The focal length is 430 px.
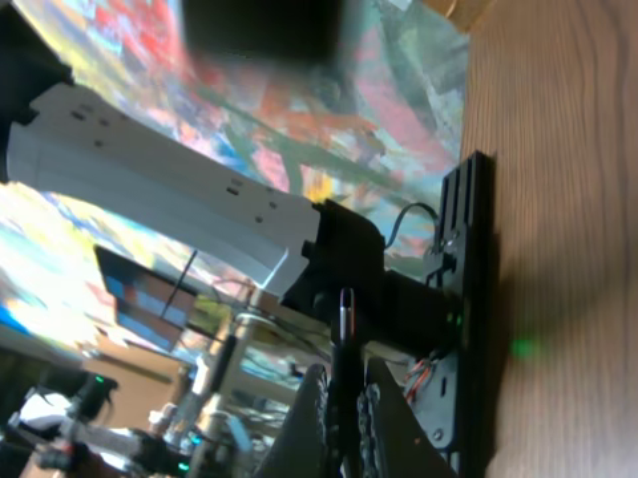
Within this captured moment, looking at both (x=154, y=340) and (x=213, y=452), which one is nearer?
(x=213, y=452)

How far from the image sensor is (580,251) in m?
0.298

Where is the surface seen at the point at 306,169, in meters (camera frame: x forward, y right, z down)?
(1.203, -0.034, -0.194)

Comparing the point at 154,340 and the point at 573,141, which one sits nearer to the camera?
the point at 573,141

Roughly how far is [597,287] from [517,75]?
0.316m

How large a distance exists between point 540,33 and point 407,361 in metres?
0.399

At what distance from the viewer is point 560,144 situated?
36.7 cm

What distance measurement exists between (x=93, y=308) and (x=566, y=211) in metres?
3.050

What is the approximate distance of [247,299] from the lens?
1649 millimetres

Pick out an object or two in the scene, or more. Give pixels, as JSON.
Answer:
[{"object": "charger", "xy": [347, 312]}]

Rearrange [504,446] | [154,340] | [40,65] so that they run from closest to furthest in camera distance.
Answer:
[40,65]
[504,446]
[154,340]

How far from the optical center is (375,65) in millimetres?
872

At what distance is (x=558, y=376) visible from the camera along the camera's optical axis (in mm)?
274

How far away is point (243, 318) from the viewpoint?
1.591m

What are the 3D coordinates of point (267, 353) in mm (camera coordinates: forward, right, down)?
(1601, -187, 424)

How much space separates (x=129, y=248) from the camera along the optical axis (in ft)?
6.374

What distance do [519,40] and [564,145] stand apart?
9.16 inches

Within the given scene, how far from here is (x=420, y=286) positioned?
0.361 m
